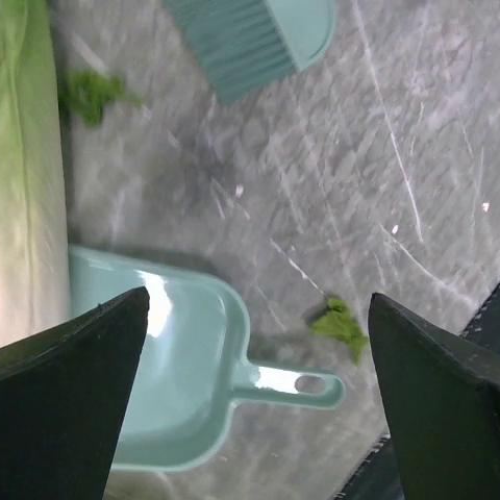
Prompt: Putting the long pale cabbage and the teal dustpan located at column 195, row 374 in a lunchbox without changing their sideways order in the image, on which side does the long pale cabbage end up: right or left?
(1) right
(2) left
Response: 2

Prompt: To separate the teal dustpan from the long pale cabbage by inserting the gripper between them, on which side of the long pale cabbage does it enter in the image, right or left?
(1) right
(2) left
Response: 1

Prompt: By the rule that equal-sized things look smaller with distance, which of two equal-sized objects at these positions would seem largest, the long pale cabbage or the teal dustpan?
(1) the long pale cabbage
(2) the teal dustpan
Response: 1

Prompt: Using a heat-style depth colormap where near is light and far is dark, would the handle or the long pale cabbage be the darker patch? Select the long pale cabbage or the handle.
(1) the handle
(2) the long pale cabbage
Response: 1

